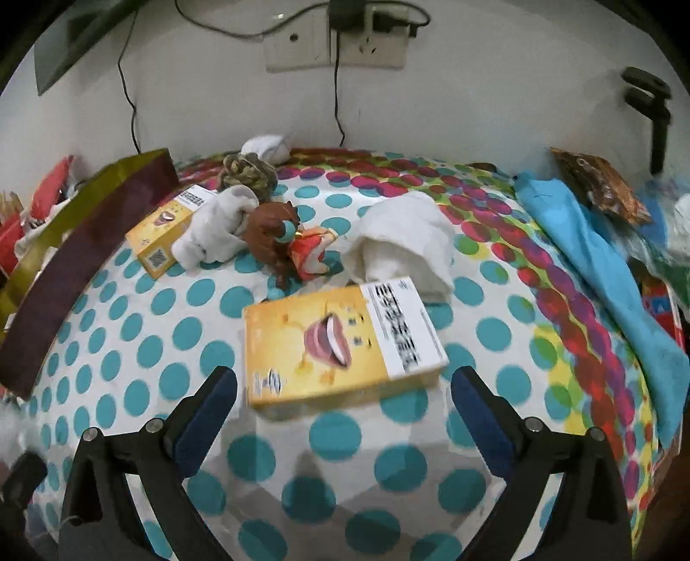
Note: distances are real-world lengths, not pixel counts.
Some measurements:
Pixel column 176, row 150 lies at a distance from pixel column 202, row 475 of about 48.0 cm.
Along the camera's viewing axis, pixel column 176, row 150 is 34.9 cm out.
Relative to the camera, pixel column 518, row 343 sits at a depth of 13.9 cm.
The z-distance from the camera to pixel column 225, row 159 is 18.8 cm.
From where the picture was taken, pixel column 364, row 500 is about 9.3 cm away.
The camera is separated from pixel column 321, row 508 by 9.1 cm.
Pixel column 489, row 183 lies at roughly 26.7 cm from the camera.
